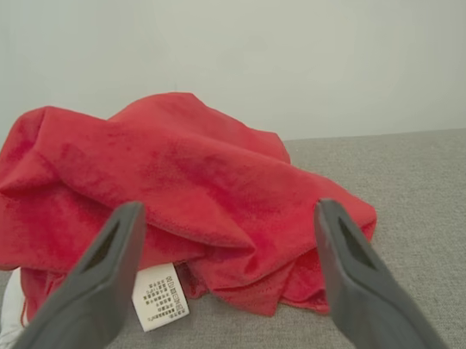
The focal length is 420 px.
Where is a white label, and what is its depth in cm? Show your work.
Location: (158, 289)
Edge pixels: (147, 268), (167, 322)
Size in the image = √((167 − 147)² + (322 − 268)²) = 58 px
True size ≈ 3.1 cm
Depth = focal length × true size ÷ size in the image = 420 × 3.1 ÷ 58 = 22.4 cm
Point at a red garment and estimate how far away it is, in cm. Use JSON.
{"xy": [172, 156], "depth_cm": 21.4}
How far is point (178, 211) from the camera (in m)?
0.213
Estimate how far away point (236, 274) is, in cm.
22.2
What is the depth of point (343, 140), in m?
0.469
